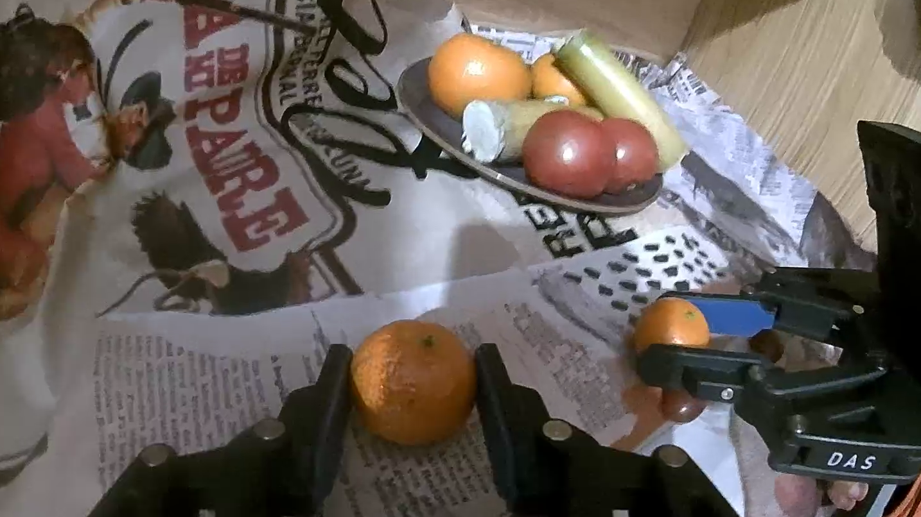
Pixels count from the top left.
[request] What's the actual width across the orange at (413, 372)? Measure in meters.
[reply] 0.033
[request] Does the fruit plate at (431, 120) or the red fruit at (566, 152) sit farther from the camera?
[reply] fruit plate
